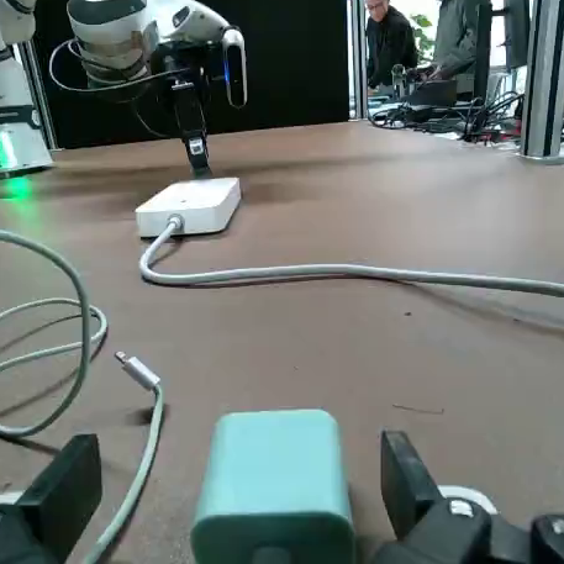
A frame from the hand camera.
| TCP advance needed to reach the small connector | 0.056 m |
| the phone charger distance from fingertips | 0.026 m |
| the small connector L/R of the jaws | left |
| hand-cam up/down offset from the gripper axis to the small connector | up 0.004 m |
